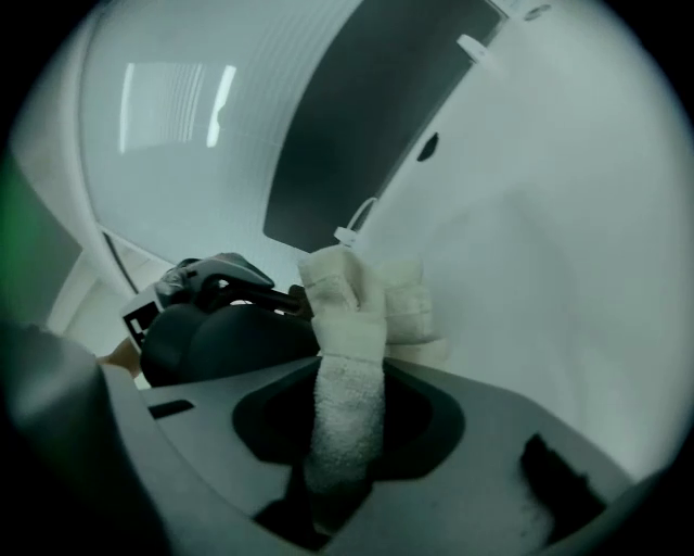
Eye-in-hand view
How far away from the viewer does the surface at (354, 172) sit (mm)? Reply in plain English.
From where the picture was taken, the surface at (354, 172) is about 319 millimetres away.
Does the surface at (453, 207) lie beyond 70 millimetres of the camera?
Yep.
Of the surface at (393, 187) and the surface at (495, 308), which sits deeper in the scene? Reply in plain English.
When the surface at (393, 187) and the surface at (495, 308) are compared by camera distance, the farther is the surface at (393, 187).
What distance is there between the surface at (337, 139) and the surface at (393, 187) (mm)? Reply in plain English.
As the crow flies, the surface at (337, 139) to the surface at (393, 187) is 151 millimetres.
